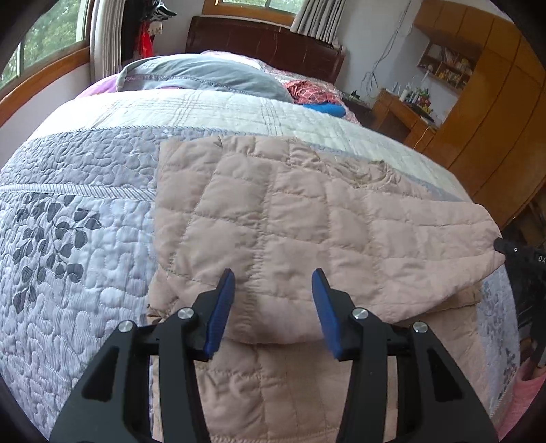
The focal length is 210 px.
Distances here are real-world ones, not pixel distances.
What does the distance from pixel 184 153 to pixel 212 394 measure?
20.2cm

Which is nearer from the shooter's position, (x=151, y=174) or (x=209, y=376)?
(x=209, y=376)

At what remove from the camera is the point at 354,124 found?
49.5cm

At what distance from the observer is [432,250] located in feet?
0.60

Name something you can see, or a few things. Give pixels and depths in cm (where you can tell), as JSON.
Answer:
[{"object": "tan quilted jacket", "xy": [290, 232], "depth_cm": 16.4}, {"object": "grey-lilac leaf-pattern quilt", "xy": [68, 239]}]

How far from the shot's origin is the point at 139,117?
28.0 centimetres

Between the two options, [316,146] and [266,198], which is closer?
[266,198]

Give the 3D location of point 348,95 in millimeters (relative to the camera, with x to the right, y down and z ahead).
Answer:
(929, -1620, 2142)

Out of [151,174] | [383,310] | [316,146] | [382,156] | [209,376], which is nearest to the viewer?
[209,376]

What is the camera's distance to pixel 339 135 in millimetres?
409

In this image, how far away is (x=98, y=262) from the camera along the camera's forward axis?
13.9cm

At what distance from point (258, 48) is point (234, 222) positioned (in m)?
2.47

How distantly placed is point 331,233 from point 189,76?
721 mm

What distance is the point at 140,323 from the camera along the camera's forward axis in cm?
12.6

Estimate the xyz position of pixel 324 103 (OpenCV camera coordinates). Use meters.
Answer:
(0.350, -0.851, 1.252)

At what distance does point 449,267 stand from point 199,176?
0.28 m

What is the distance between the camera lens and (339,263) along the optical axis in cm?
15.7

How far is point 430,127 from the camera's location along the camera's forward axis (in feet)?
4.98
